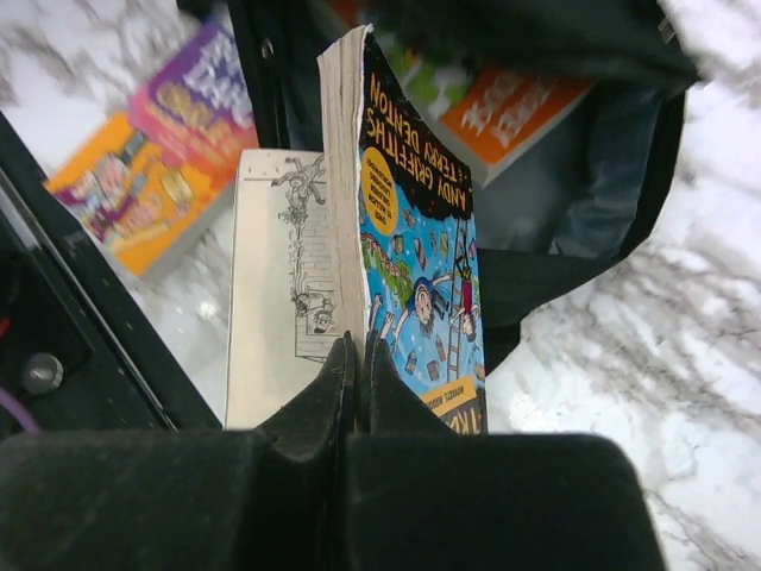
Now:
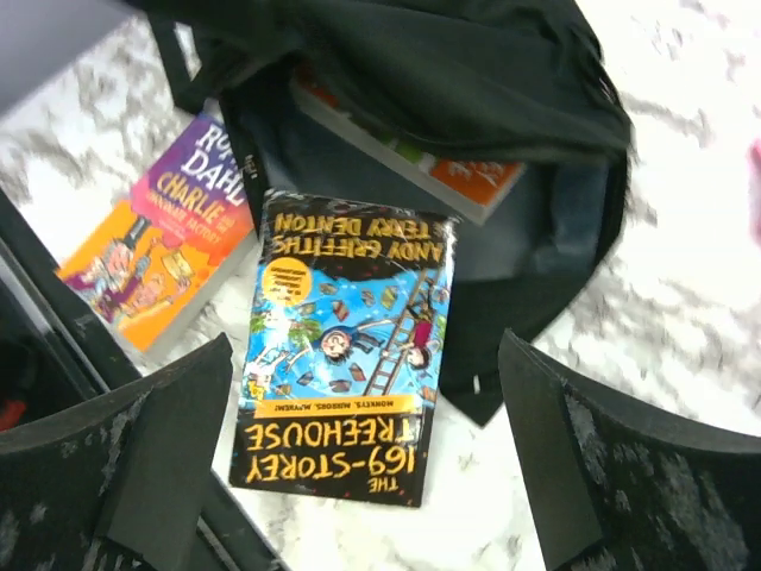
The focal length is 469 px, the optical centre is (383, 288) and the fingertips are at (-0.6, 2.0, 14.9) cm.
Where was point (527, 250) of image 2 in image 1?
[559, 202]
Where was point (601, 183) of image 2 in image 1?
[649, 128]
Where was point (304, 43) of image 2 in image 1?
out of view
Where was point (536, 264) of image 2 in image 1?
[570, 217]
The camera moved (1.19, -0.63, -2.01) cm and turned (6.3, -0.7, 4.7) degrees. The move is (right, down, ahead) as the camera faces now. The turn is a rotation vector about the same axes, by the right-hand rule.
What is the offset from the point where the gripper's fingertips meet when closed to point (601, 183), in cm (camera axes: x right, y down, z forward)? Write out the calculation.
Match in image 1: (649, 128)
Lens distortion: small
Corrected for the turn = (649, 128) rotated by (-6.3, 0.7, -4.7) degrees = (636, 162)
Shift in x = 636 - 601 = 35 px
Pixels from centre = 636 - 383 = 253 px
Depth = (focal length × move right - pixels from centre × move ahead) / shift = (469 × 1.19 - 253 × (-2.01)) / 35 = (558.11 - (-508.53)) / 35 = 1066.64 / 35 = 30.5 cm
Right of the camera = (x - centre x) × depth / focal length = (601 - 383) × 30.5 / 469 = 14.2 cm
Down from the camera = (y - centre y) × depth / focal length = (183 - 288) × 30.5 / 469 = -6.8 cm
Offset = (right, down, depth) - fingertips = (14.2, -6.8, 30.5) - (-0.6, 2.0, 14.9) = (14.8, -8.8, 15.6) cm
If I closed now, would that point be between the fingertips? no
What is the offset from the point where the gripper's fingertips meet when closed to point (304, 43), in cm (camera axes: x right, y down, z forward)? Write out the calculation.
Match in image 1: out of view, so can't triangulate
Estimated depth ≈ 22.8 cm
Right of the camera = (x - centre x) × depth / focal length = (304 - 383) × 22.8 / 469 = -3.8 cm
Down from the camera = (y - centre y) × depth / focal length = (43 - 288) × 22.8 / 469 = -11.9 cm
Offset = (right, down, depth) - fingertips = (-3.8, -11.9, 22.8) - (-0.6, 2.0, 14.9) = (-3.2, -13.9, 7.9) cm
If I closed now, would that point be between the fingertips? no
